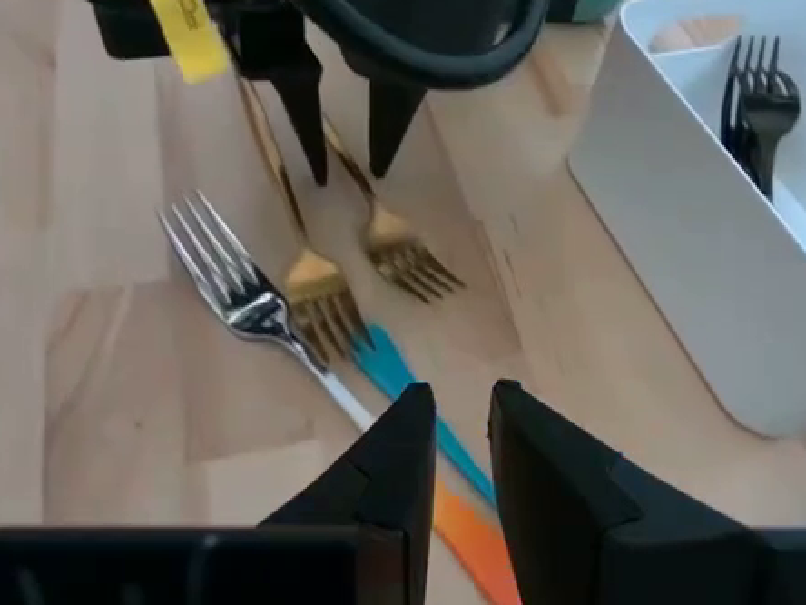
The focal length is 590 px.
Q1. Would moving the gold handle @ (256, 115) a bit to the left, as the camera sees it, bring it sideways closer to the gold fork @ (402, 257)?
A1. No.

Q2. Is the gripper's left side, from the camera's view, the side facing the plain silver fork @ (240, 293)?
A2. Yes.

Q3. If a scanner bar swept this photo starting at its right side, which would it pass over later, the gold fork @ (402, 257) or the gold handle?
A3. The gold handle.

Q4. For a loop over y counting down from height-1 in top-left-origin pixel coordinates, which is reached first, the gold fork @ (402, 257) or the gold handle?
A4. The gold fork.

